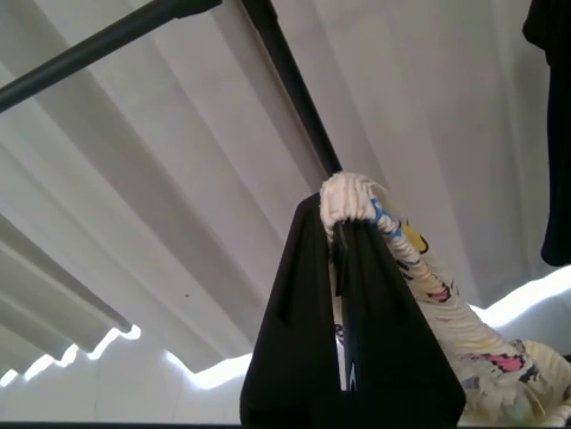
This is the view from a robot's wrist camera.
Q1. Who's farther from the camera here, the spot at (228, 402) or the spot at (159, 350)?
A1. The spot at (159, 350).

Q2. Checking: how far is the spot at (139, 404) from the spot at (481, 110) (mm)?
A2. 1469 mm.

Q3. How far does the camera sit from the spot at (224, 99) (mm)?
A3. 841 mm.

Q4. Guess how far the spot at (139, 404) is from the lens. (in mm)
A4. 1439 mm.

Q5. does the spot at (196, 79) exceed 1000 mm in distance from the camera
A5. No.

